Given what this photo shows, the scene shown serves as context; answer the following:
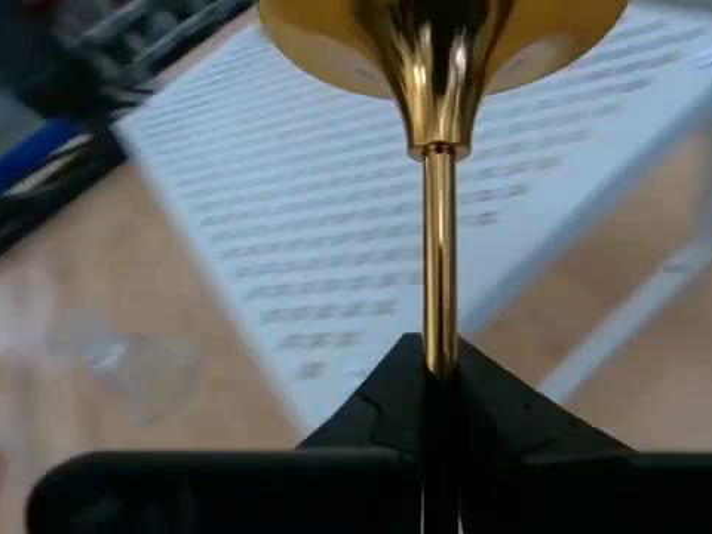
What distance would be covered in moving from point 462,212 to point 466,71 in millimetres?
85

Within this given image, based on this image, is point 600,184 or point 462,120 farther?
point 600,184

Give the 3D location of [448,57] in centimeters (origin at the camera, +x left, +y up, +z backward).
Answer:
(-1.7, 3.9, -8.8)

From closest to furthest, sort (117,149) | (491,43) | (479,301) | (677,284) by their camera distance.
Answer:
(491,43), (479,301), (677,284), (117,149)

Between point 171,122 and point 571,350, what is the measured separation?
0.945 ft

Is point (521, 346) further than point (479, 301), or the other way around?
point (521, 346)

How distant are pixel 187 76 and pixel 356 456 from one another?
37.6 cm

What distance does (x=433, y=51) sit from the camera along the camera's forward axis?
3.47 inches

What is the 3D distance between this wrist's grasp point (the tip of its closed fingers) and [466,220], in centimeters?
7.3

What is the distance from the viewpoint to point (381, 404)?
0.07 m

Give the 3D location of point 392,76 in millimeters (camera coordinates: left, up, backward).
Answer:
(-7, 37, -94)

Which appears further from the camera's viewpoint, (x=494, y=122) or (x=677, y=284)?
(x=677, y=284)

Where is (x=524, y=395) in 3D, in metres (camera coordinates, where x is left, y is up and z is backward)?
(-0.026, -0.020, -0.072)

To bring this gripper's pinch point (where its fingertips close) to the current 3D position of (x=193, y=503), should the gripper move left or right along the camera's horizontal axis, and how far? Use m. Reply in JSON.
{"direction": "left", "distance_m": 0.028}

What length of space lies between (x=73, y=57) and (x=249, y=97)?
38.7 cm

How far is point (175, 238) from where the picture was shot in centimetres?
49.1

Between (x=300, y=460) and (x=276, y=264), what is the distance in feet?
0.55

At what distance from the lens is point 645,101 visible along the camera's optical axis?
163mm

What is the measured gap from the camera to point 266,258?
203mm

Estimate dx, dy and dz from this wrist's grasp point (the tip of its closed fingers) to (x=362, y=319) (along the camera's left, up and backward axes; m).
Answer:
(0.014, 0.001, -0.054)

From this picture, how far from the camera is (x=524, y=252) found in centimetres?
14.9

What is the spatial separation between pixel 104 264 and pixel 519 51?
0.52 metres

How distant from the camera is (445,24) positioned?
0.09 m

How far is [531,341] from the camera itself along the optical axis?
275 mm

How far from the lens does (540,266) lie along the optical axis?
152mm

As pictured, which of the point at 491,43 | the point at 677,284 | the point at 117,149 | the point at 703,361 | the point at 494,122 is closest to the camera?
the point at 491,43

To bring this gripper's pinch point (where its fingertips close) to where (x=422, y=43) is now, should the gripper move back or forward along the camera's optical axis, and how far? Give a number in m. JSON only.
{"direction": "back", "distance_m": 0.020}
